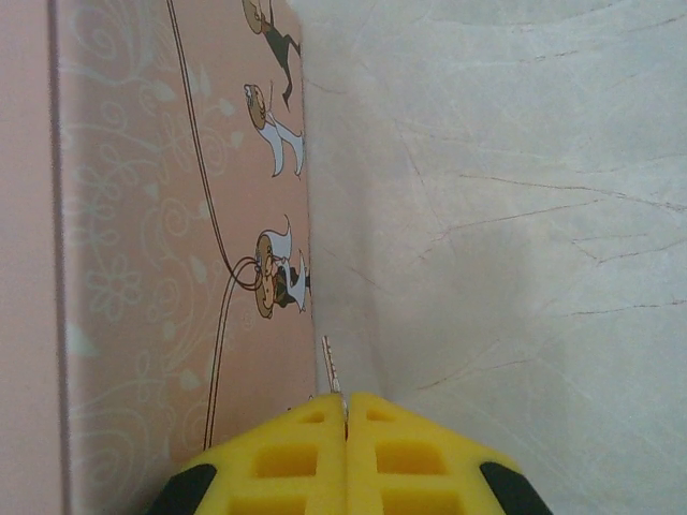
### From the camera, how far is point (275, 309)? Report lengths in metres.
about 0.113 metres

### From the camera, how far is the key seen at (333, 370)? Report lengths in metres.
about 0.131 metres

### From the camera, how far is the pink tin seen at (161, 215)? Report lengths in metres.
about 0.071 metres

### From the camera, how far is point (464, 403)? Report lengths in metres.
about 0.121 metres

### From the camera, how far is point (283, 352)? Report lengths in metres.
about 0.116 metres

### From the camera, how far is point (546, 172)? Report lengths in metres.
about 0.114 metres

